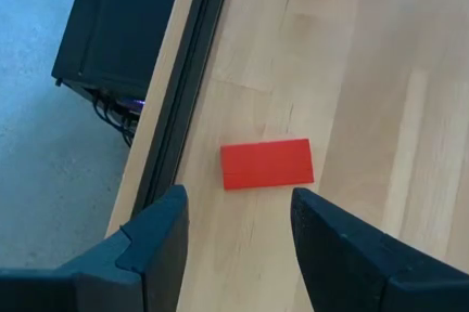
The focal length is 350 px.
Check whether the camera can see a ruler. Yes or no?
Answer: no
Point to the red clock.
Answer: I'd need a view that shows the red clock, and this one doesn't.
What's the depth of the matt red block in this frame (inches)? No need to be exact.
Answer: about 9 inches
